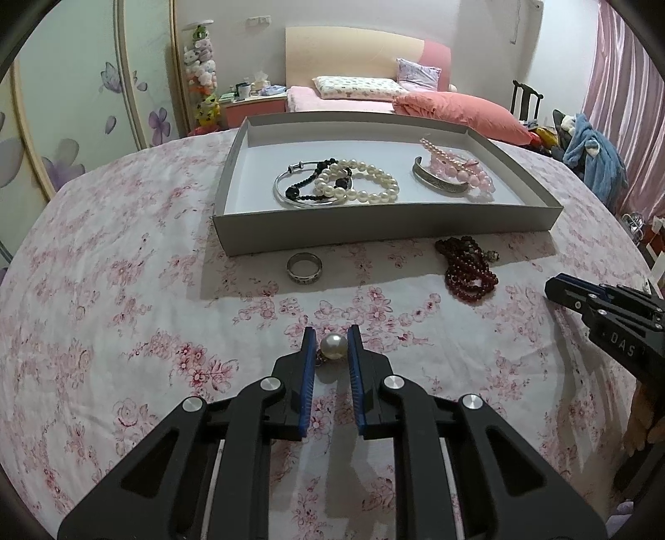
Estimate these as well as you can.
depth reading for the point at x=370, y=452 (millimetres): 94
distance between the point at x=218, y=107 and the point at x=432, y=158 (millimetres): 1958
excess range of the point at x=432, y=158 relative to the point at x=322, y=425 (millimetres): 152
